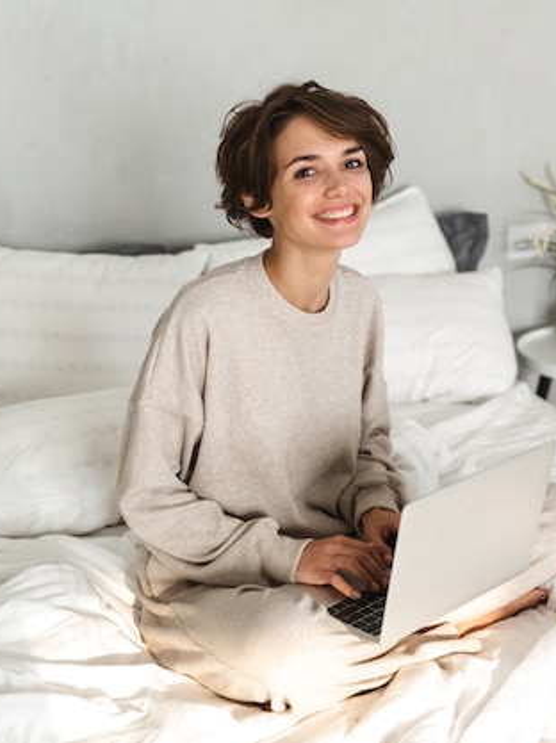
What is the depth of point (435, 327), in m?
2.275
